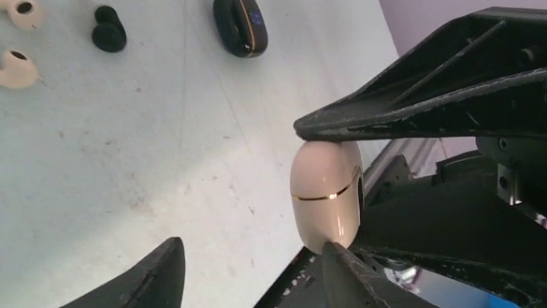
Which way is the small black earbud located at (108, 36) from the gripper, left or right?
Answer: left
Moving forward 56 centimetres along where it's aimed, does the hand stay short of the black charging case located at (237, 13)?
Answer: no
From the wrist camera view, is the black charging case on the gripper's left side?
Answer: yes
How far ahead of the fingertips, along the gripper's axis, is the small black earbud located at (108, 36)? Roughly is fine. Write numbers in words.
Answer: fourteen centimetres
